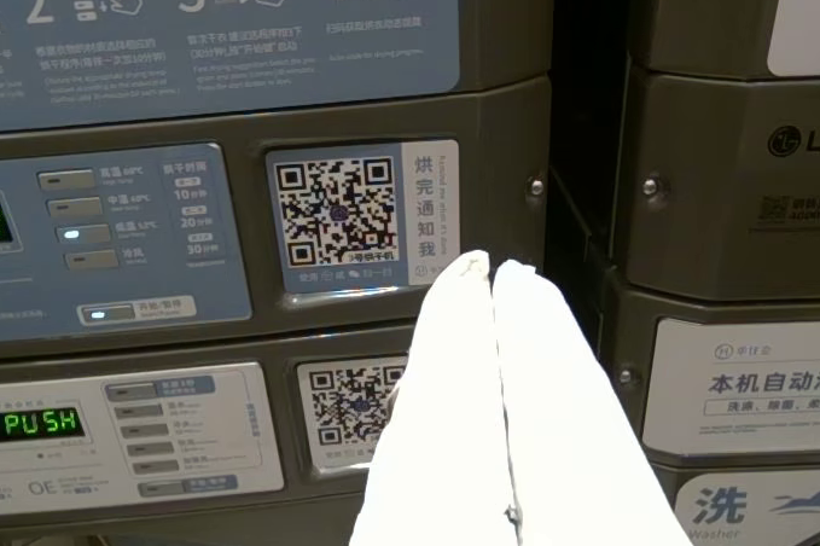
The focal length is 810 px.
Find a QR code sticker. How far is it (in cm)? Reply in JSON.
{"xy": [339, 189], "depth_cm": 42.1}
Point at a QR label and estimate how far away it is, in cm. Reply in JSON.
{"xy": [345, 385], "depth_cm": 49.5}
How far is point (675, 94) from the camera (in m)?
0.42
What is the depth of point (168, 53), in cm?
37.1
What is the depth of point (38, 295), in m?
0.44
